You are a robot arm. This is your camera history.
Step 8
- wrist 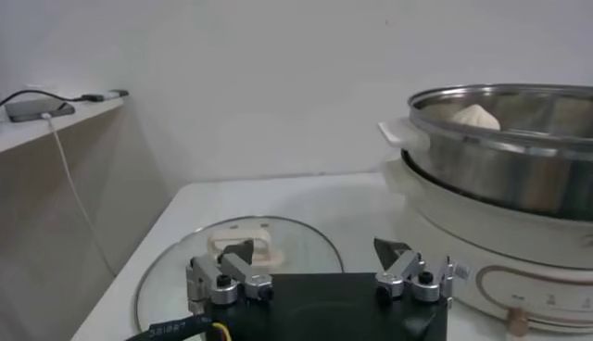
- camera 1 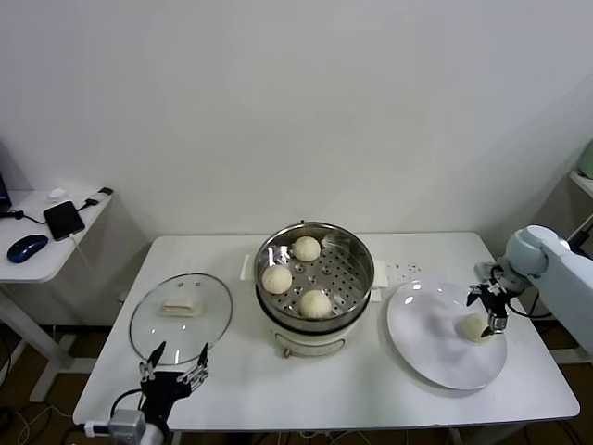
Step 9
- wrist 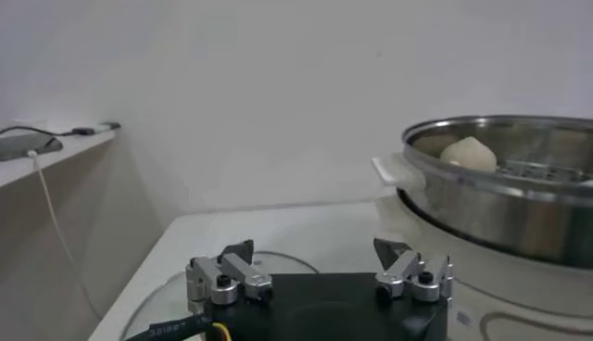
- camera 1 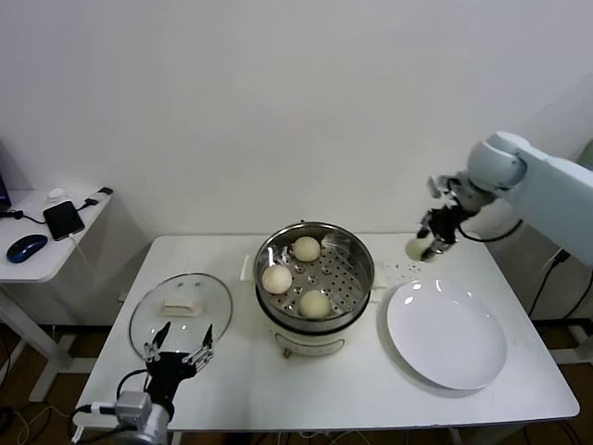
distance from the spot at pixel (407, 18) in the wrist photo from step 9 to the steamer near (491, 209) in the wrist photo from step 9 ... 45.1 centimeters
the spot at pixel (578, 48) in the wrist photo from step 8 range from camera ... 61.7 centimeters
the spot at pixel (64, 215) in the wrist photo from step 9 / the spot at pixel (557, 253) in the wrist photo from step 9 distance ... 88.8 centimeters
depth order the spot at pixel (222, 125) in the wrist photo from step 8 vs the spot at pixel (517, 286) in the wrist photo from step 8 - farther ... the spot at pixel (222, 125) in the wrist photo from step 8
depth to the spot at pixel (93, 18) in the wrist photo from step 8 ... 58.5 centimeters
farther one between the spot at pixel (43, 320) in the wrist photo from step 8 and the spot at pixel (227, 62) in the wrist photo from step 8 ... the spot at pixel (43, 320) in the wrist photo from step 8
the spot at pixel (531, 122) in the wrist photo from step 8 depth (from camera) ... 46.7 centimeters
